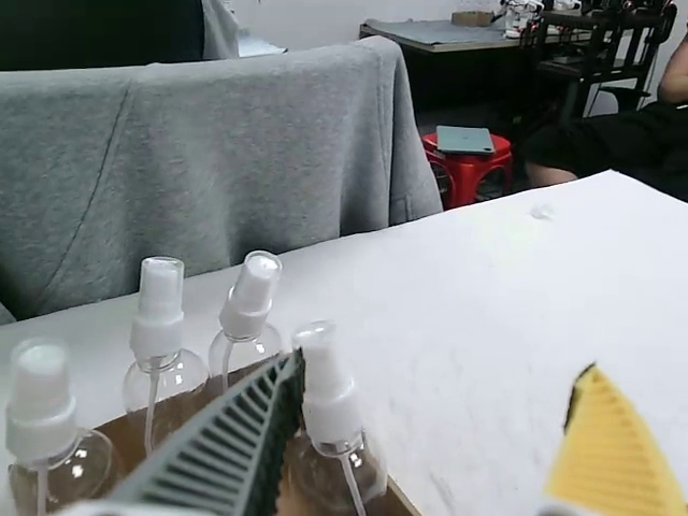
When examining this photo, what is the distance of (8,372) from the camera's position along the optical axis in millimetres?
426

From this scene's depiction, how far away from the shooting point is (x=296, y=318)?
465mm

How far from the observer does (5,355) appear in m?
0.443

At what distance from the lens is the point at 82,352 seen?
17.29 inches

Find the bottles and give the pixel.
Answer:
[159,371]

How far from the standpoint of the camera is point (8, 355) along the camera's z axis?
443 millimetres
